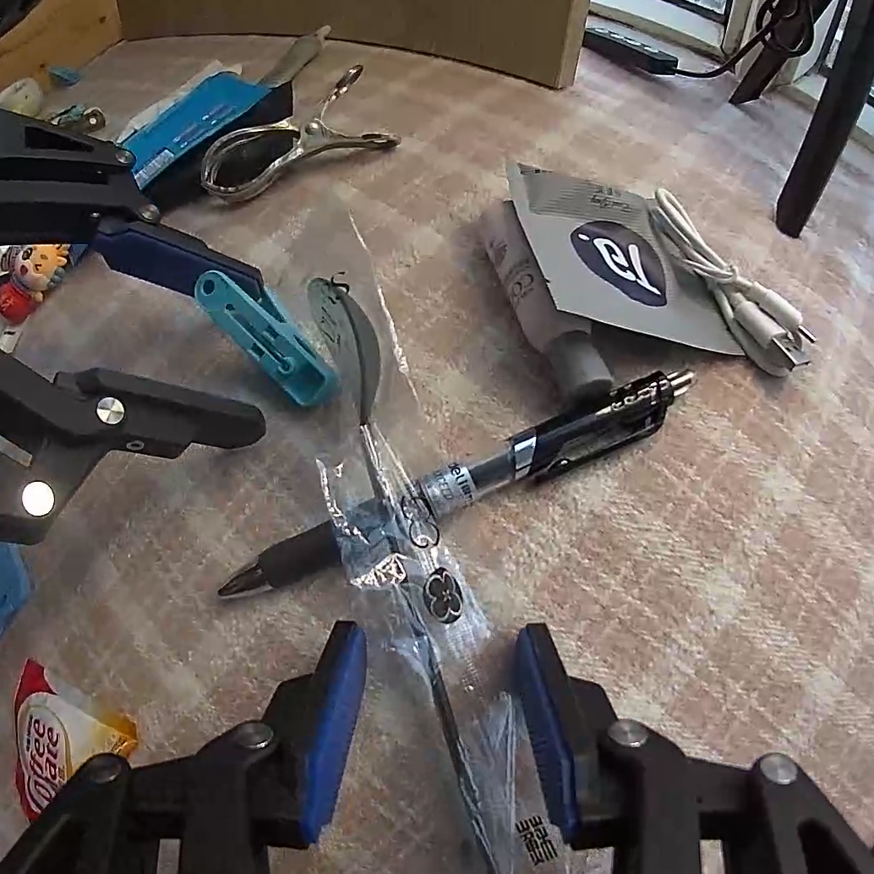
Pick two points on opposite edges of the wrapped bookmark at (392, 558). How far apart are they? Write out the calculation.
True size: about 2.8 cm
Edges: (346, 572), (449, 543)
Size in the image = sqrt((449 - 346)^2 + (572 - 543)^2) = 107 px
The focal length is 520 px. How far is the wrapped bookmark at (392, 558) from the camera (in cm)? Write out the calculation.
Depth = focal length * true size / size in the image = 520 * 2.8 / 107 = 13.6 cm
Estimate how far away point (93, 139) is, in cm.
10.9
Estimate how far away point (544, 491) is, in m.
0.139
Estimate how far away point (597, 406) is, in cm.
13.4
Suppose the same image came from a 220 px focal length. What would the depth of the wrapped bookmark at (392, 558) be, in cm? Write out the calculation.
Depth = focal length * true size / size in the image = 220 * 2.8 / 107 = 5.8 cm
